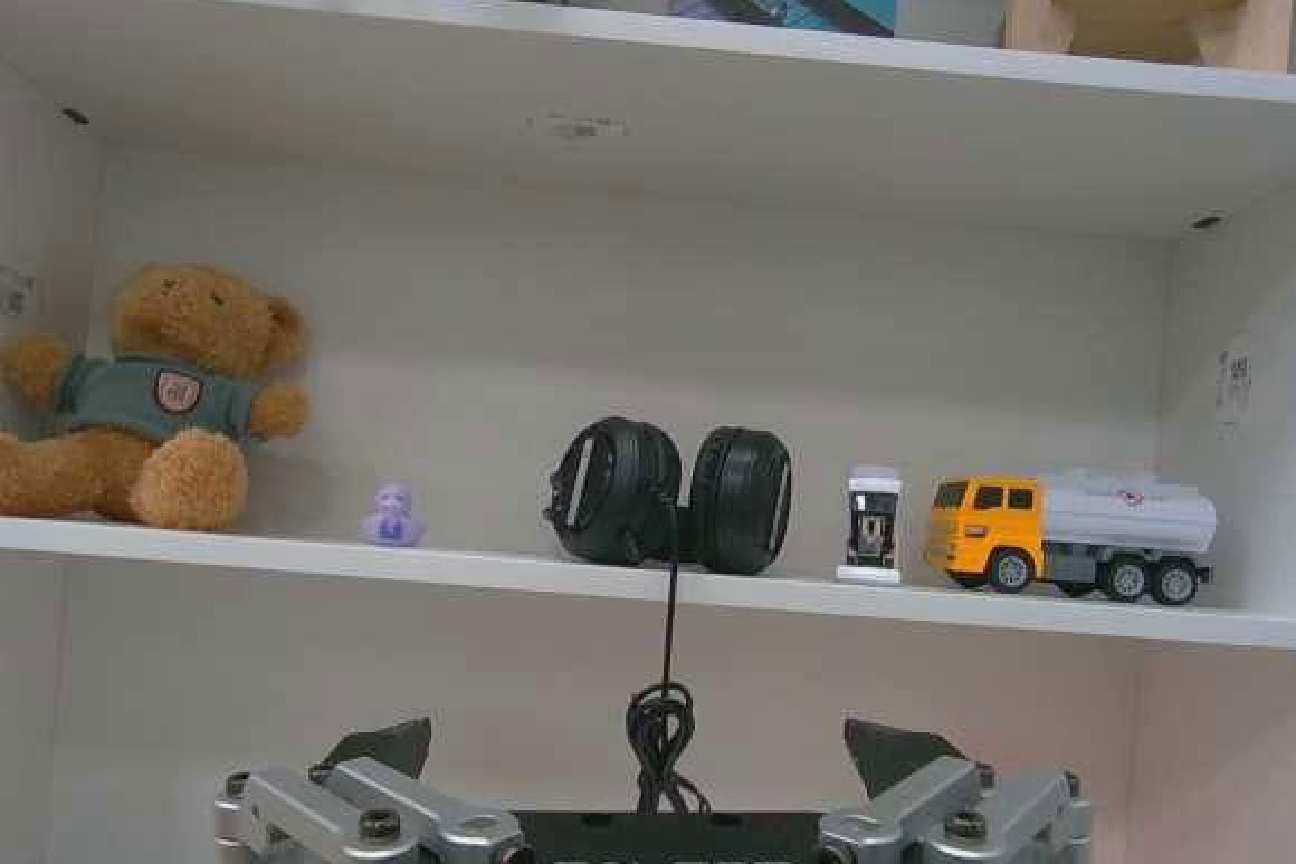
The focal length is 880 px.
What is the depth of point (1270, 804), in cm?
62.9
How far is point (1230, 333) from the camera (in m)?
0.704
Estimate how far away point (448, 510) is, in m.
0.764
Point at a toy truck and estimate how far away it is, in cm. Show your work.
Location: (1071, 536)
Edges: (931, 524), (1211, 544)
Span in the image = sqrt((1211 - 931)^2 + (544 - 524)^2) = 281 px
Physical span: about 20.2 cm
Distance = focal length * physical span / span in the image = 880 * 20.2 / 281 = 63.3 cm
